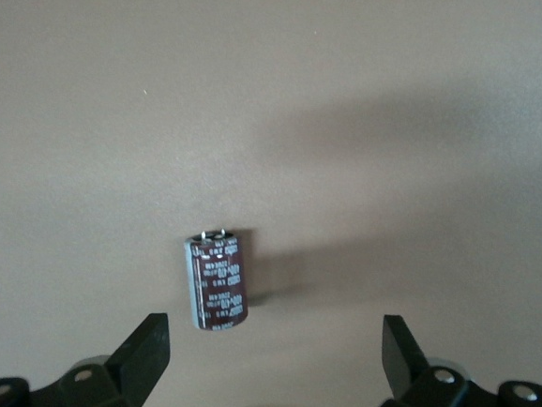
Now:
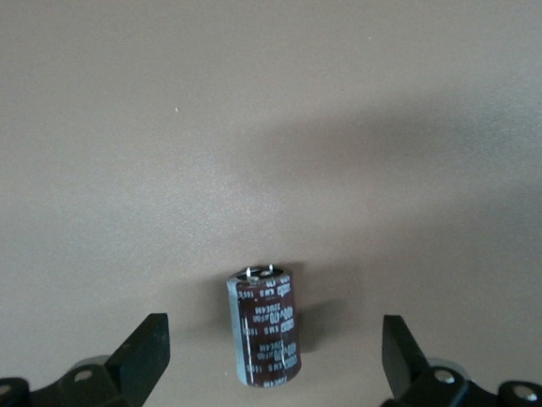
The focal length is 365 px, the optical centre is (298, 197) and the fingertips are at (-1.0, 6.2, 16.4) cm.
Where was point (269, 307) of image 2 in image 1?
[217, 263]
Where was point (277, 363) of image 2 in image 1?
[223, 310]
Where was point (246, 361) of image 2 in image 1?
[198, 308]
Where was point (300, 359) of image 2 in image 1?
[247, 309]
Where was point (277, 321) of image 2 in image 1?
[224, 276]
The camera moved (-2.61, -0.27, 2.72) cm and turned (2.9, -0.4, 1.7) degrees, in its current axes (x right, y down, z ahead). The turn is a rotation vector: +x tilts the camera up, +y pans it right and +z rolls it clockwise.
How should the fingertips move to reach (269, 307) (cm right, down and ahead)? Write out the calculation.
In image 1: (217, 263)
Lens distortion: small
With the camera's turn undone = (217, 263) rotated by (-2.9, 0.4, -1.7) degrees = (221, 285)
Shift in x = 221 - 269 = -48 px
Pixels from centre = 221 - 298 = -77 px
Depth = (focal length × move right - pixels from centre × move ahead) / shift = (365 × (-2.61) - (-77) × 2.72) / (-48) = (-952.65 - (-209.44)) / (-48) = -743.21 / (-48) = 15.5 cm
Right of the camera = (x - centre x) × depth / focal length = (269 - 298) × 15.5 / 365 = -1.2 cm
Down from the camera = (y - centre y) × depth / focal length = (307 - 197) × 15.5 / 365 = 4.7 cm
Offset = (right, down, depth) - fingertips = (-1.2, 4.7, 15.5) - (-1.0, 6.2, 16.4) = (-0.2, -1.5, -0.9) cm
Between the fingers? maybe
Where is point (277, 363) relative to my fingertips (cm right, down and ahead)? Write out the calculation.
In image 1: (223, 310)
Lens distortion: small
With the camera's turn undone = (223, 310) rotated by (-2.9, 0.4, -1.7) degrees = (228, 333)
Shift in x = 228 - 277 = -49 px
Pixels from centre = 228 - 298 = -70 px
Depth = (focal length × move right - pixels from centre × move ahead) / shift = (365 × (-2.61) - (-70) × 2.72) / (-49) = (-952.65 - (-190.4)) / (-49) = -762.25 / (-49) = 15.6 cm
Right of the camera = (x - centre x) × depth / focal length = (277 - 298) × 15.6 / 365 = -0.9 cm
Down from the camera = (y - centre y) × depth / focal length = (363 - 197) × 15.6 / 365 = 7.1 cm
Offset = (right, down, depth) - fingertips = (-0.9, 7.1, 15.6) - (-1.0, 6.2, 16.4) = (0.1, 0.9, -0.8) cm
Between the fingers? yes
